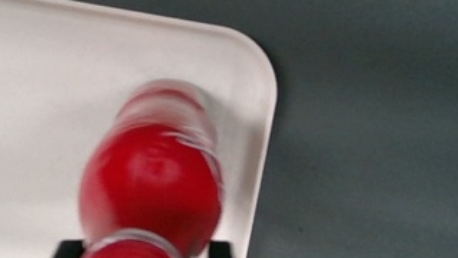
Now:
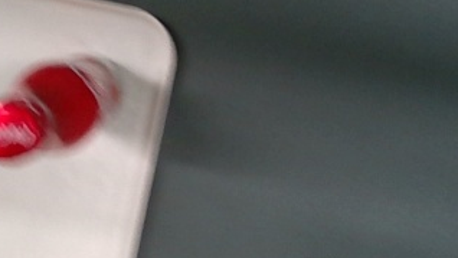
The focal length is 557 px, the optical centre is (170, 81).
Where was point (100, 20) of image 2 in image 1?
[171, 42]
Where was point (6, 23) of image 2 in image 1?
[44, 52]
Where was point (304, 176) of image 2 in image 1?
[452, 237]
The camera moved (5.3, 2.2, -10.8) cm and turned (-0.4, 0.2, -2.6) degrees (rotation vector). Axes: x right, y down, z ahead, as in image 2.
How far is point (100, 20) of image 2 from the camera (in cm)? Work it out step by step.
Same point in image 1: (171, 42)
Lens distortion: small
Without the rotation = (171, 42) rotated by (0.4, -0.2, 2.6) degrees = (171, 38)
Disparity in x = 171 − 100 = 71 px
Pixels from centre = 171 − 170 = 1 px
Depth = (focal length × move right − pixels from centre × move ahead) / disparity = (557 × 5.3 − 1 × (-10.8)) / 71 = (2952.1 − (-10.8)) / 71 = 2962.9 / 71 = 41.7 cm
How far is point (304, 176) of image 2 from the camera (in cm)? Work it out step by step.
Same point in image 1: (452, 237)
Lens distortion: small
Without the rotation = (452, 237) rotated by (0.4, -0.2, 2.6) degrees = (442, 245)
Disparity in x = 442 − 304 = 138 px
Pixels from centre = 442 − 170 = 272 px
Depth = (focal length × move right − pixels from centre × move ahead) / disparity = (557 × 5.3 − 272 × (-10.8)) / 138 = (2952.1 − (-2937.6)) / 138 = 5889.7 / 138 = 42.7 cm
